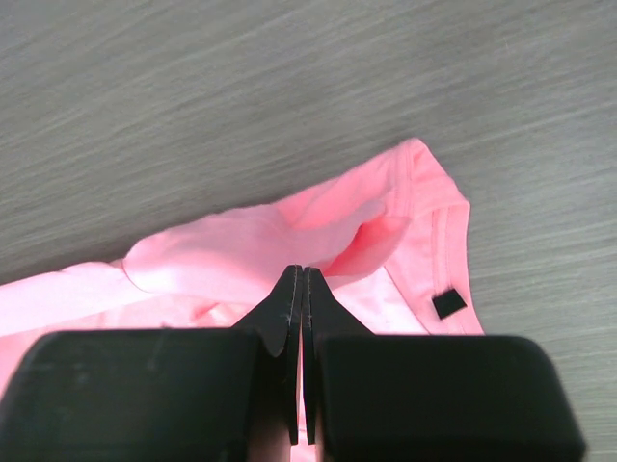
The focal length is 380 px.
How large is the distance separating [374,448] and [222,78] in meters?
0.30

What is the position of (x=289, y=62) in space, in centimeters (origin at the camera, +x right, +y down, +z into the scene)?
(-1.5, -12.4, 27.6)

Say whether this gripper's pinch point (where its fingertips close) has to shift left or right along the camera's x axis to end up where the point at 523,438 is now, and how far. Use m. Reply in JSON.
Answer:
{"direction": "right", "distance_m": 0.020}

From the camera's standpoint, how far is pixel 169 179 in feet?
1.03

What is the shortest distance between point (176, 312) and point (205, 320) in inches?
1.13

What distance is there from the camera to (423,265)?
26.6 cm

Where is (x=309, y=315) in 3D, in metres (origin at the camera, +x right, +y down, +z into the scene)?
(0.000, 0.021, 0.095)

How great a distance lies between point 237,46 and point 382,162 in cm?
14.1

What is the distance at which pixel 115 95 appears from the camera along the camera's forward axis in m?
0.32

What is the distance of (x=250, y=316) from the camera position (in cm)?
9.4

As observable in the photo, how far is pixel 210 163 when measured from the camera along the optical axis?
0.30m

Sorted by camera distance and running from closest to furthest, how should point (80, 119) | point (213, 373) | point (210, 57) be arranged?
point (213, 373) < point (210, 57) < point (80, 119)

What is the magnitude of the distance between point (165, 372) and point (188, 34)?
321mm

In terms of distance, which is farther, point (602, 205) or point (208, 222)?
point (208, 222)

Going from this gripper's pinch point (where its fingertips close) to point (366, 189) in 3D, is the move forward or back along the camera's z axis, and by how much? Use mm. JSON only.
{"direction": "forward", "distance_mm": 118}

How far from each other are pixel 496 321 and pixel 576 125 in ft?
0.45

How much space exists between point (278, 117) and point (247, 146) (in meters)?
0.03

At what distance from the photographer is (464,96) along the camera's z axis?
0.25 m

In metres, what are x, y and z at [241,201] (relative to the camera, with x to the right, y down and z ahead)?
(-0.054, -0.023, 0.299)

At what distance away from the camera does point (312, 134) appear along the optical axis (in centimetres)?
27.7

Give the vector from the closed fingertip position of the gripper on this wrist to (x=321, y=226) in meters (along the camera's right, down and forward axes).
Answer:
(0.011, -0.021, 0.128)

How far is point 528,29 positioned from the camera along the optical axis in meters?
0.23

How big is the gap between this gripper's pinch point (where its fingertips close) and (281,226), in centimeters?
13.9

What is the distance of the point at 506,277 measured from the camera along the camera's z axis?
0.25m

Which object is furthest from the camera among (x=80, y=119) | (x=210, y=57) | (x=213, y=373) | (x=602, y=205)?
(x=80, y=119)

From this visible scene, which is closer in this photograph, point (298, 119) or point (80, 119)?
point (298, 119)

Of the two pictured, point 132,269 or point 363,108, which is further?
point 132,269
